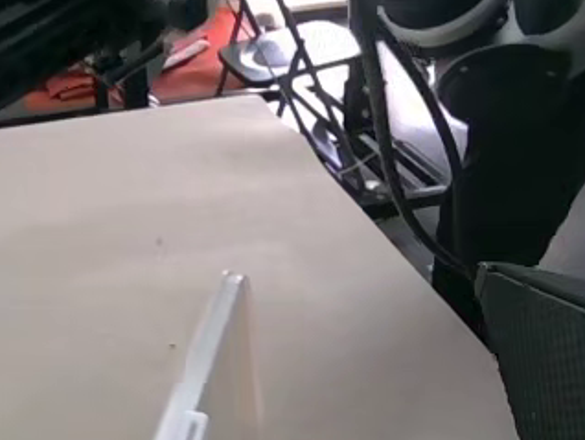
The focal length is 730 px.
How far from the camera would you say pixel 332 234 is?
49.1 centimetres

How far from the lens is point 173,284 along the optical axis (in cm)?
43.6

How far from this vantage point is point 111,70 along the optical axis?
258 mm

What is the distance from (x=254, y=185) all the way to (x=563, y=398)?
1.584 feet

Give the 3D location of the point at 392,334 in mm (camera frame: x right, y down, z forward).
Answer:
(51, 60, 389)

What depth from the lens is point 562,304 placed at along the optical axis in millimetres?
87

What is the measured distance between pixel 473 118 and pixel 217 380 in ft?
0.806

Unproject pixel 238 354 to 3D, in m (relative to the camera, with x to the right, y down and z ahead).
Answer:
(-0.019, 0.046, 0.245)

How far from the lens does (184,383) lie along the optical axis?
0.641 feet

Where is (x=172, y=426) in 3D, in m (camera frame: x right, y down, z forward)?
(-0.031, 0.052, 0.180)

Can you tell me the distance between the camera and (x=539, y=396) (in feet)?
0.298

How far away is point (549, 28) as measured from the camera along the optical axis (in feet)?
1.212

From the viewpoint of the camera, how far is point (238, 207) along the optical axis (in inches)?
20.84

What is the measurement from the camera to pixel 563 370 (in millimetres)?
86
